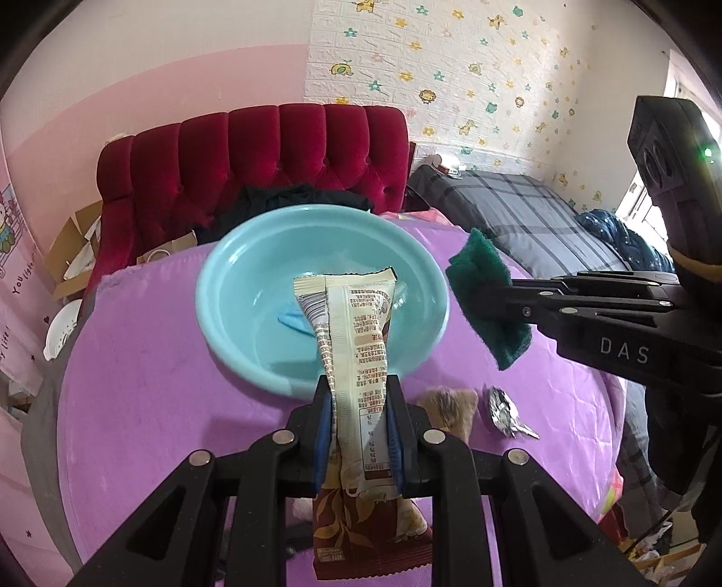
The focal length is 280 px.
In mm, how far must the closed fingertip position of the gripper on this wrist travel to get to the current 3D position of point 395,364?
83

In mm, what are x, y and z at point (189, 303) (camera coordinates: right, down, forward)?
(-212, -9, 306)

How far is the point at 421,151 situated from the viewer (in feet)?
3.458

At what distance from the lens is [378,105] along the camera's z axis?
84.6 cm

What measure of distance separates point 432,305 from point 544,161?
6.126 ft

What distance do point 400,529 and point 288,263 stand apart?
0.308 metres

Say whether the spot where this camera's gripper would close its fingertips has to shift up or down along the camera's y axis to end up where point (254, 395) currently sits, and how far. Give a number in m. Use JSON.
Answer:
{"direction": "down", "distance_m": 0.050}

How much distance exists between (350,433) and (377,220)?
28.5cm

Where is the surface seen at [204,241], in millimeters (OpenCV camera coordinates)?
(-438, -199, 696)

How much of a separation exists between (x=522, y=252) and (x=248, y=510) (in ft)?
3.268

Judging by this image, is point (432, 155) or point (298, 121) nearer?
point (298, 121)

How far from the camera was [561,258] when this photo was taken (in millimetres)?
862

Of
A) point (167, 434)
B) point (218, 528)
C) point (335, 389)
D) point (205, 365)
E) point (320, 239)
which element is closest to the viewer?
point (218, 528)

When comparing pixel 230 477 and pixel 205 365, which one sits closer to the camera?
pixel 230 477

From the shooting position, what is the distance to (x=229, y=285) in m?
0.269

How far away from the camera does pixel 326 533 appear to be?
0.085 metres

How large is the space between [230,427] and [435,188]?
110.5 centimetres

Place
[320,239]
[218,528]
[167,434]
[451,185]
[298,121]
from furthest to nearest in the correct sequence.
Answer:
1. [451,185]
2. [298,121]
3. [320,239]
4. [167,434]
5. [218,528]

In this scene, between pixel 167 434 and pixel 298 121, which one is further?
pixel 298 121

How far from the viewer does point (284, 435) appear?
3.03 inches

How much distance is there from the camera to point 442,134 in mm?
1031

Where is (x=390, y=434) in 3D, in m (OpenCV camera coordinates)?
(0.012, 0.045, 0.093)

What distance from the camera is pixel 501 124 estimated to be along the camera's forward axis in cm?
105.4

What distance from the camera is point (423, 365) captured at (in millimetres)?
305

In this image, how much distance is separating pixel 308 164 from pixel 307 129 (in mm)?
123

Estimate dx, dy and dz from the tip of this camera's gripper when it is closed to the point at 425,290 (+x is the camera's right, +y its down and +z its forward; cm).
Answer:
(7.2, -5.6, 15.1)

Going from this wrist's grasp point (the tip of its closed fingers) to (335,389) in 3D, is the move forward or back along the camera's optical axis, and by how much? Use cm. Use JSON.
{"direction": "back", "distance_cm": 2.4}
